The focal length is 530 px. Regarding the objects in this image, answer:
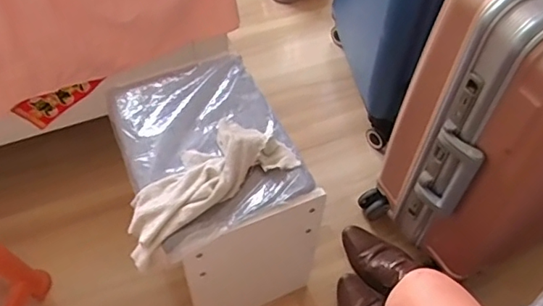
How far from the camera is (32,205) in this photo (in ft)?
3.676

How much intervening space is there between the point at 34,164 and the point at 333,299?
679 millimetres

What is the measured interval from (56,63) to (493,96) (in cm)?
76.1

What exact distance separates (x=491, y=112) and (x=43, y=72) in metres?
0.784

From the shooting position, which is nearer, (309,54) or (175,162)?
(175,162)

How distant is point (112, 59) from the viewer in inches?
40.61

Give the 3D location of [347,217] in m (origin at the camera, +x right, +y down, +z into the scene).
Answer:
(0.164, 0.139, 1.137)

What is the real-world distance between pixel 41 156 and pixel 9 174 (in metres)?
0.073

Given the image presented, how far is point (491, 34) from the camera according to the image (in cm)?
64.3

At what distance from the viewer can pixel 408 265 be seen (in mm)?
1025

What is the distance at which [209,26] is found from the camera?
1032 mm

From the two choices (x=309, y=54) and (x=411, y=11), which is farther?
(x=309, y=54)

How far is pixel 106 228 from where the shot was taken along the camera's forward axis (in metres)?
1.163

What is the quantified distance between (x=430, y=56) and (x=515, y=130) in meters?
0.168

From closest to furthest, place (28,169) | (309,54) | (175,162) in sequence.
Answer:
(175,162), (28,169), (309,54)

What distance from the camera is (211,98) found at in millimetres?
857

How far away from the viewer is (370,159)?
128.8 centimetres

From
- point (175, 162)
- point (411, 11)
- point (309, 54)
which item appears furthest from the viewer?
point (309, 54)

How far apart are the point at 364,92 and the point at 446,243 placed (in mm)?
441

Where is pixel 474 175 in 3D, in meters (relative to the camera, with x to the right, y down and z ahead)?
(0.297, 0.032, 0.771)

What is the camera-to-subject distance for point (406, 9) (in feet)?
3.301

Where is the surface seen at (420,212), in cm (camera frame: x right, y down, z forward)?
(26.9, 10.8, 94.8)
